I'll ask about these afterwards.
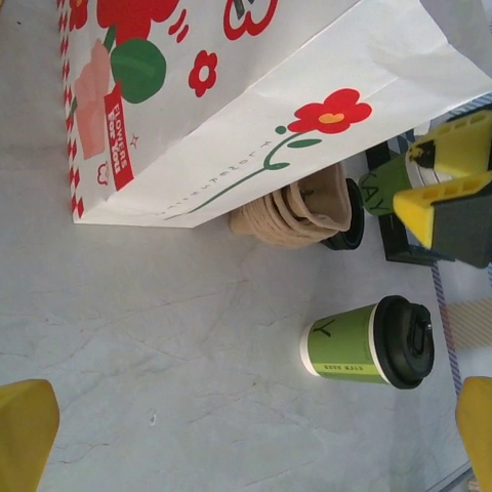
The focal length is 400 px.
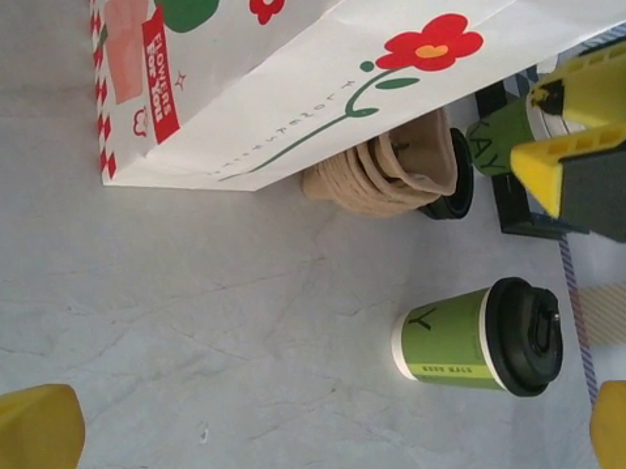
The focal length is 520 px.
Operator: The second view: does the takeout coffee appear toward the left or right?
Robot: right
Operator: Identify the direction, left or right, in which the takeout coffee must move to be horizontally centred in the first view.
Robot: left
